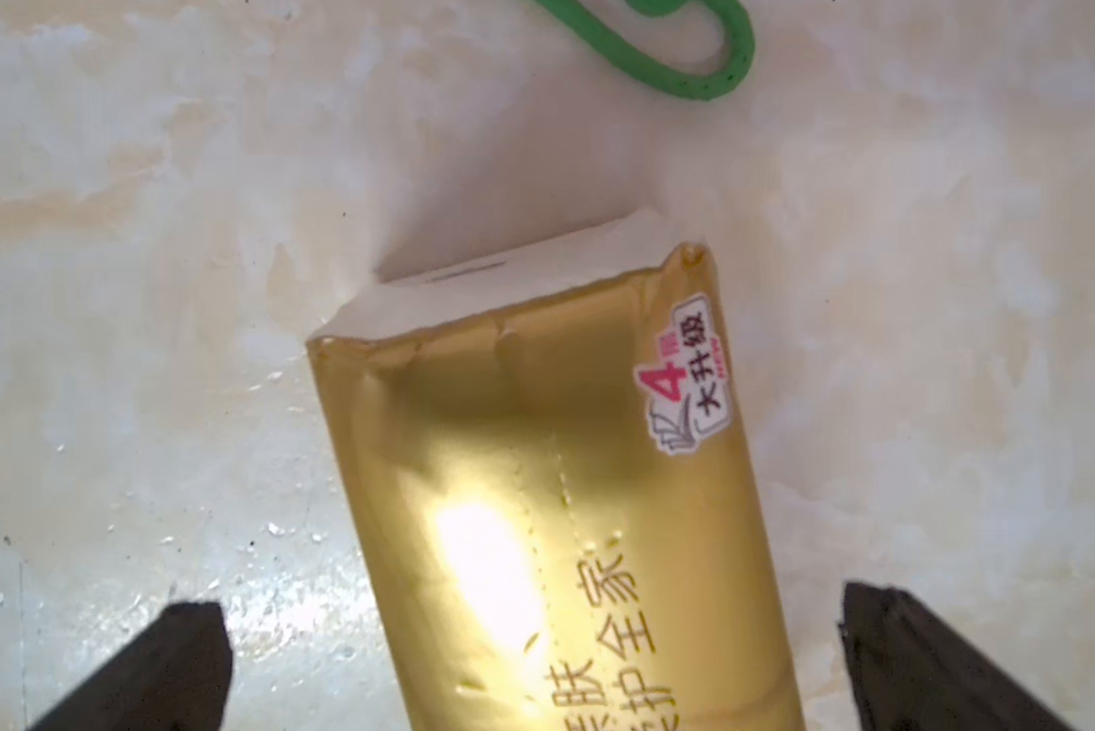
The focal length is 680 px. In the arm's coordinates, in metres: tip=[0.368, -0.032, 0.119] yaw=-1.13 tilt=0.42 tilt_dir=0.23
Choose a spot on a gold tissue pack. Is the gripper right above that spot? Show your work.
Gold tissue pack: pixel (554, 510)
Going straight down, the gripper lands at: (521, 548)
Offset right in the image ≈ 0.006 m
Offset up in the image ≈ 0.007 m
Image right, in the arm's axes = (cos(yaw), sin(yaw)) = (cos(-1.13), sin(-1.13)) = (0.427, -0.904)
Image up, in the arm's axes = (-sin(yaw), cos(yaw)) = (0.904, 0.427)
Move = offset right × image right + offset up × image up = 0.006 × (0.427, -0.904) + 0.007 × (0.904, 0.427) = (0.009, -0.002) m
New position = tip + move = (0.368, -0.032) + (0.009, -0.002) = (0.377, -0.034) m
Distance to move = √(0.009² + (-0.002)²) = 0.009 m
Lined up (within 0.02 m)? 0.009 < 0.02, so yes
